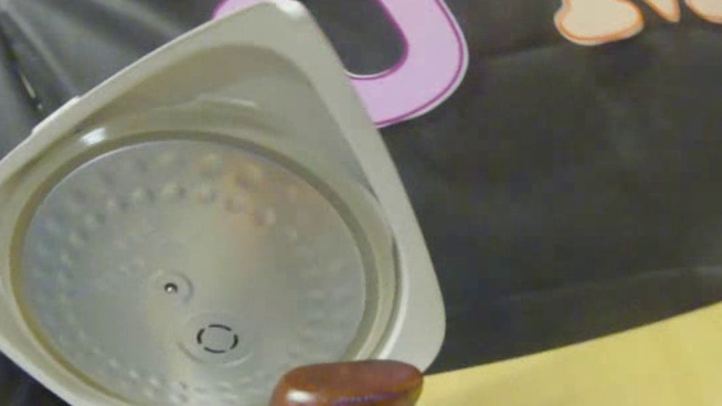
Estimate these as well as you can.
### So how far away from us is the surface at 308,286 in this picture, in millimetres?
About 176 mm.

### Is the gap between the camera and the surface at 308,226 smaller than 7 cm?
No.

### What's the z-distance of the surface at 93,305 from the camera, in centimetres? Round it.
About 16 cm.

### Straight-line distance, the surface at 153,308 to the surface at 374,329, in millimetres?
About 100 mm.

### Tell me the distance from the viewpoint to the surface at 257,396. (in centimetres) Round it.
About 19 cm.

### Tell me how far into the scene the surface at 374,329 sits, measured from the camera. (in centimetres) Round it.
About 18 cm.

